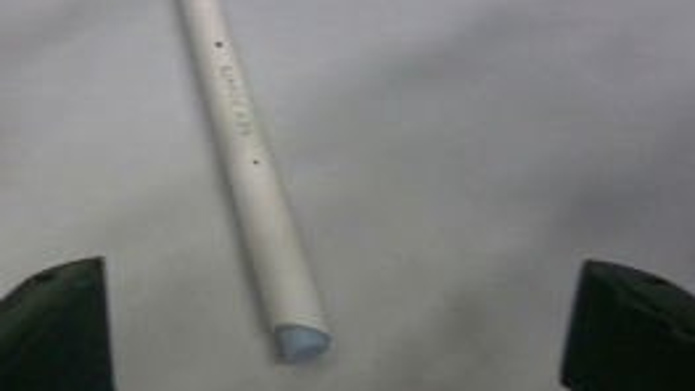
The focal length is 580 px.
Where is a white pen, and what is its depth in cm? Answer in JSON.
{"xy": [294, 313], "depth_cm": 12.9}
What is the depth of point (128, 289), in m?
0.140
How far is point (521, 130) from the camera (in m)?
0.188
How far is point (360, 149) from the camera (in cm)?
17.4
